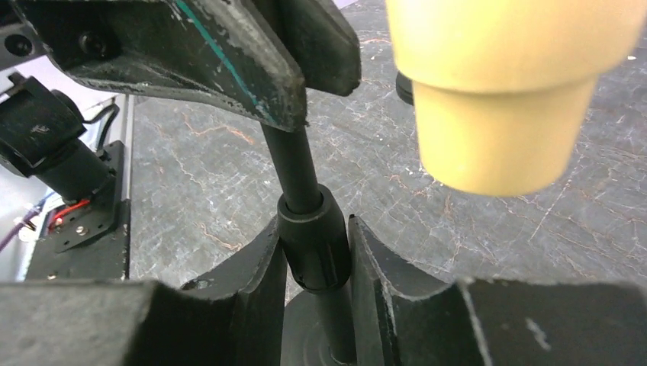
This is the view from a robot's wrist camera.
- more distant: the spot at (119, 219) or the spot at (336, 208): the spot at (119, 219)
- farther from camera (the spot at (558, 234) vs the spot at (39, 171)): the spot at (39, 171)
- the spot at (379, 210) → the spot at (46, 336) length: 27.3 centimeters
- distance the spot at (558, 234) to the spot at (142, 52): 27.4 centimeters
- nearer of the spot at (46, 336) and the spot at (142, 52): the spot at (46, 336)
